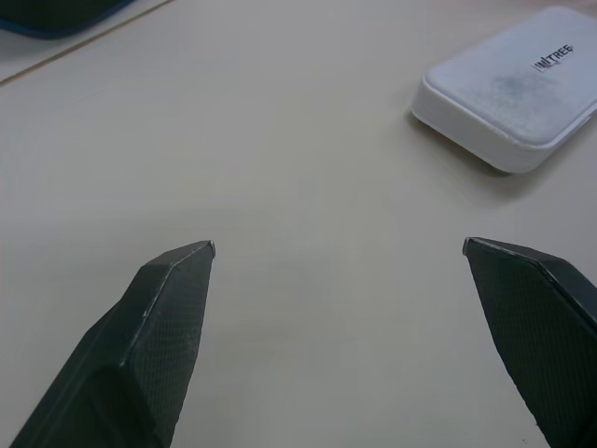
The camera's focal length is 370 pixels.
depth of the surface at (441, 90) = 200 millimetres
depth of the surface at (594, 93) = 210 millimetres
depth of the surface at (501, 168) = 196 millimetres
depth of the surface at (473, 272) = 96 millimetres
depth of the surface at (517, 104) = 198 millimetres
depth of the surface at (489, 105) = 196 millimetres
